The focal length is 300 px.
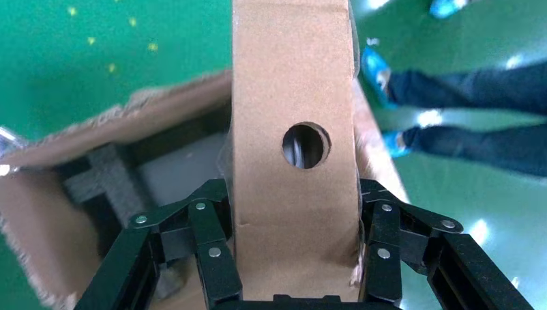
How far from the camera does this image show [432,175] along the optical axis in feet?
3.778

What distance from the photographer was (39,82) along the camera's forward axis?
0.486 metres

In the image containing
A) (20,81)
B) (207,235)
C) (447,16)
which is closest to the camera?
(207,235)

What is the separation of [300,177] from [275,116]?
1.00 inches

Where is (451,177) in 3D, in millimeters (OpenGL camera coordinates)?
(710, -88, -1173)

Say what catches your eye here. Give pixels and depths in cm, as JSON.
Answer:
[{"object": "box", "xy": [290, 81], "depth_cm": 11.5}]

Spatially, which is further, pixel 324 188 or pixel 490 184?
pixel 490 184

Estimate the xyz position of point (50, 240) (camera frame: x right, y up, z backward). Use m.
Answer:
(-0.286, -0.109, -0.378)

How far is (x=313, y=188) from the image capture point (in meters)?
0.115

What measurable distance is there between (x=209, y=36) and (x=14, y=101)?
1.107 ft

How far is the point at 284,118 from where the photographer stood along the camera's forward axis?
0.375 ft

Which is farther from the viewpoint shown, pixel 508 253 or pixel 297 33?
pixel 508 253

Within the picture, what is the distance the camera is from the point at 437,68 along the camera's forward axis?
1.119m

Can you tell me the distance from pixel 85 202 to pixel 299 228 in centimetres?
48.0

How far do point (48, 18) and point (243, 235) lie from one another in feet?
1.909

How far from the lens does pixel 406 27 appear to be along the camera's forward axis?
107.4cm

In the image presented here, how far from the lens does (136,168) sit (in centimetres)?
56.0

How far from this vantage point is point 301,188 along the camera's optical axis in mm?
115
